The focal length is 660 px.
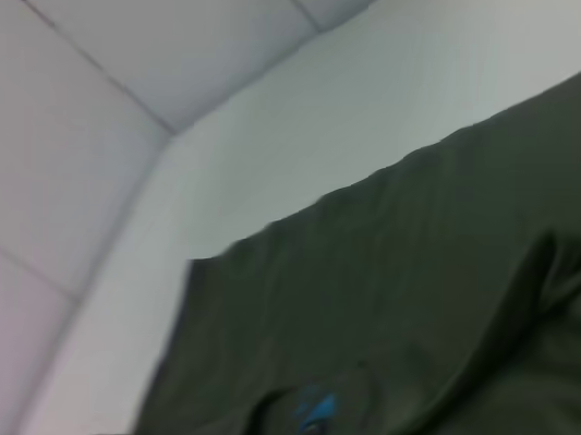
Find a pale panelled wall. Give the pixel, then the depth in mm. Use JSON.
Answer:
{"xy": [113, 65], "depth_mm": 1098}

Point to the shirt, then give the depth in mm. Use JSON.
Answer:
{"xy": [440, 326], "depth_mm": 414}

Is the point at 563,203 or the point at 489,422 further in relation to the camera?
the point at 563,203

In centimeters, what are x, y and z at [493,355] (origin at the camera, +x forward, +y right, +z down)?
(35.2, 10.9, 7.4)

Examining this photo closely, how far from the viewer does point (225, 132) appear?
97.8 centimetres

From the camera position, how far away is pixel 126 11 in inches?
39.82

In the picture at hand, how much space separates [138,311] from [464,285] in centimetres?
47.0

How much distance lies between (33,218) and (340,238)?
57.0 centimetres

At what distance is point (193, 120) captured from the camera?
114.4 cm

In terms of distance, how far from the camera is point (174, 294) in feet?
2.43

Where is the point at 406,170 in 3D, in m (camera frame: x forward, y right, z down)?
(0.560, 0.098, -0.040)

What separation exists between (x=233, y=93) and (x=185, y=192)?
221 millimetres

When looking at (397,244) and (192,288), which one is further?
(192,288)

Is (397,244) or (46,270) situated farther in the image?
(46,270)

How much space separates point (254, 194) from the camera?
759mm

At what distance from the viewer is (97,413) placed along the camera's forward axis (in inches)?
27.35

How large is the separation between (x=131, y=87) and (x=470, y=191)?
783 millimetres

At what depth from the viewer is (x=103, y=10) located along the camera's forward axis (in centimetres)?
102.0

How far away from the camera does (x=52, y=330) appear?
0.93 metres
